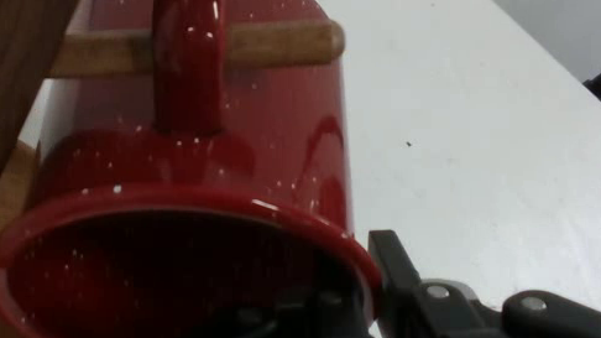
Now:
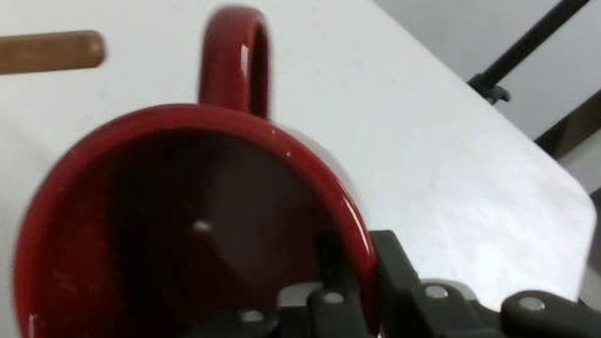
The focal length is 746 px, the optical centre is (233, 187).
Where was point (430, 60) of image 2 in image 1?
[551, 64]
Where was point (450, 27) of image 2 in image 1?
[544, 31]
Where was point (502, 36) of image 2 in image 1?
[600, 42]
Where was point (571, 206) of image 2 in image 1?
out of view
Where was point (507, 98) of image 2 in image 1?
out of view
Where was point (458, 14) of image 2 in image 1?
[553, 17]
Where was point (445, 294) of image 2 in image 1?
on the gripper
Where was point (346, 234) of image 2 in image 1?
moved
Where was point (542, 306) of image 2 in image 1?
on the gripper
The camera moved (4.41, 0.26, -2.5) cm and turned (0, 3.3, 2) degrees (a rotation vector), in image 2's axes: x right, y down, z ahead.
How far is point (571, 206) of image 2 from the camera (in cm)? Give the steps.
Match in image 1: out of view, so can't triangulate
Estimated depth ~ 59.4 cm
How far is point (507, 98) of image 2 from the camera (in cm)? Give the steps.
Match in image 1: out of view, so can't triangulate
Estimated depth ~ 79.0 cm
